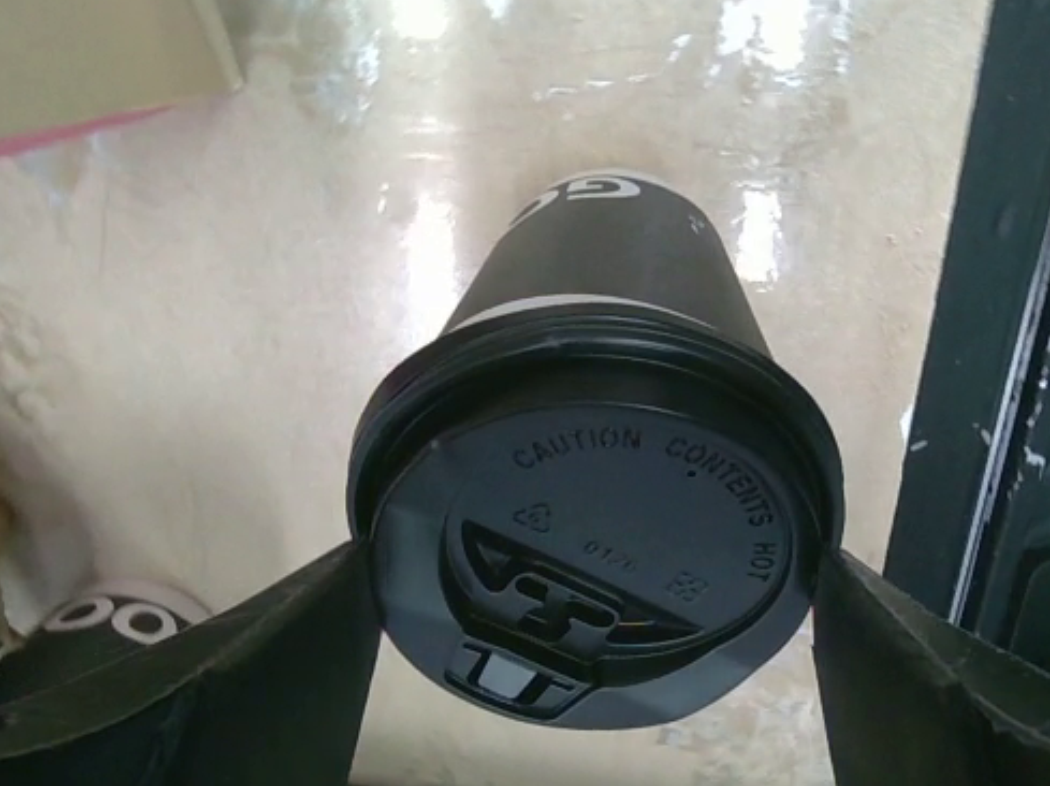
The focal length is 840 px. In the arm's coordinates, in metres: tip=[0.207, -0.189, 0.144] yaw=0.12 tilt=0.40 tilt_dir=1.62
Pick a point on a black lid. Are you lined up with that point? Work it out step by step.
Black lid: pixel (595, 492)
Going straight down, the gripper lands at: (594, 557)
Error right in the picture ≈ 0.001 m
Error up in the picture ≈ 0.022 m
Picture right, in the arm's axes = (cos(yaw), sin(yaw)) = (cos(0.12), sin(0.12)) = (0.993, 0.120)
Picture up, in the arm's axes = (-sin(yaw), cos(yaw)) = (-0.120, 0.993)
Move = error right × picture right + error up × picture up = 0.001 × (0.993, 0.120) + 0.022 × (-0.120, 0.993) = (-0.002, 0.022) m
Goal = tip + move = (0.207, -0.189) + (-0.002, 0.022) = (0.205, -0.167) m
Length of the move = √((-0.002)² + 0.022²) = 0.022 m
Lined up (within 0.02 m)? 0.022 ≥ 0.02, so no
